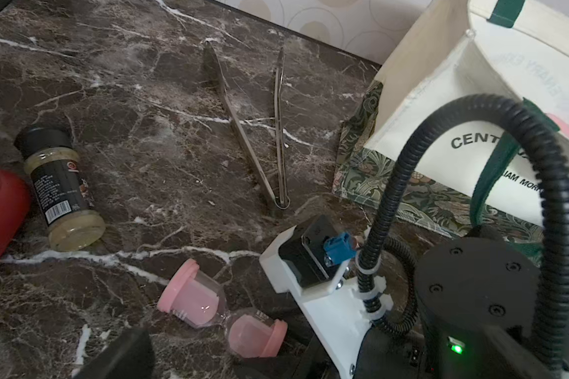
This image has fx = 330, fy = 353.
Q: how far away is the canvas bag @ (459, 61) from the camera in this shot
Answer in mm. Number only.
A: 263
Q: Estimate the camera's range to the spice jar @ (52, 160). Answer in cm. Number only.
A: 28.7
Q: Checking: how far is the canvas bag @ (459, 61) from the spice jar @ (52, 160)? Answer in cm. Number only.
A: 34.7
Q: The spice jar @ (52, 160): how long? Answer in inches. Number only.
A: 4.4
